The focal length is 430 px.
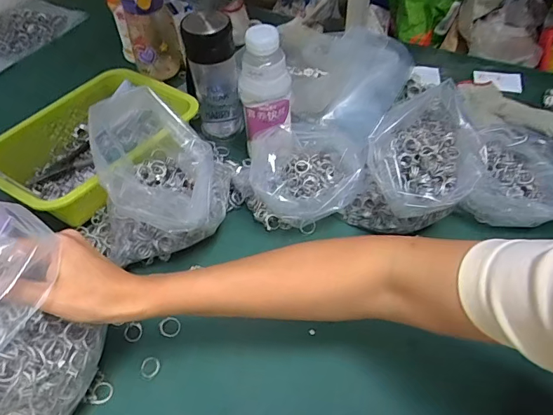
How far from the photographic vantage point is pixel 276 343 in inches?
17.85

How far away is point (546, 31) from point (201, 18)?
4.581 ft

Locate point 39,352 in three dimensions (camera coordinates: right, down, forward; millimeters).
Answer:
(-185, 113, 336)

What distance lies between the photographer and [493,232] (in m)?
0.542

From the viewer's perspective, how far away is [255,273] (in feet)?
1.160

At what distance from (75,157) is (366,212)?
0.426 meters

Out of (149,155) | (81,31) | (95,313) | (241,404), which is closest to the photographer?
(95,313)

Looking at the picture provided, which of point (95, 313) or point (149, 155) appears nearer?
point (95, 313)

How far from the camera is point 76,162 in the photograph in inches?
24.75

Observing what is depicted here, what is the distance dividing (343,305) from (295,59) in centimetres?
56.3

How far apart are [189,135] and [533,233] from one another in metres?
0.436

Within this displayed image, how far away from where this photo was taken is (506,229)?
1.759 feet

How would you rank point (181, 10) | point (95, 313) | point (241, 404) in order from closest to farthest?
point (95, 313), point (241, 404), point (181, 10)

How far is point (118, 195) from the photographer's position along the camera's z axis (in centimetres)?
42.7

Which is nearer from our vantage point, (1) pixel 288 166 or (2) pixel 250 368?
(2) pixel 250 368

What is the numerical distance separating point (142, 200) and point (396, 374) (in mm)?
304

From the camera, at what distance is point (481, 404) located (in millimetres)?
394

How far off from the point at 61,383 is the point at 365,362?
10.97 inches

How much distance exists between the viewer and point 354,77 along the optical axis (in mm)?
715

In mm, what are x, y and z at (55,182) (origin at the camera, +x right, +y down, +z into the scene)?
(-318, -36, 617)

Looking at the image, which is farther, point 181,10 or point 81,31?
point 81,31

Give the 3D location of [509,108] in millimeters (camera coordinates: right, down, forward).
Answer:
(350, -149, 646)

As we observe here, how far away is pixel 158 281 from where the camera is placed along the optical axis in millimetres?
349
